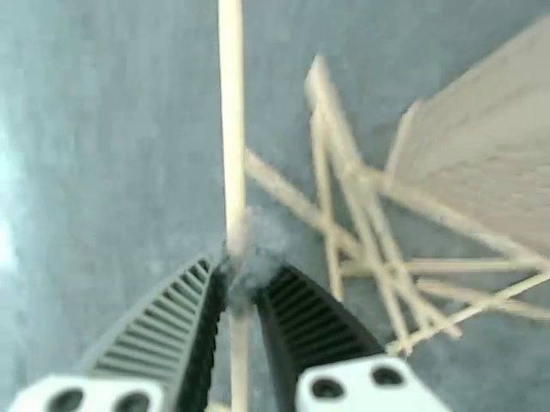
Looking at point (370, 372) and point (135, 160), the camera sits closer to point (370, 372).
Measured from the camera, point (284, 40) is 23.5 cm away.
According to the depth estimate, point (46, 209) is 21.7 cm from the camera.
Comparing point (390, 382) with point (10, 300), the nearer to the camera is point (390, 382).
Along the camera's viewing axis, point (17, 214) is 21.5 cm out.
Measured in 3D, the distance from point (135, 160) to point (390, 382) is 18.9 cm.
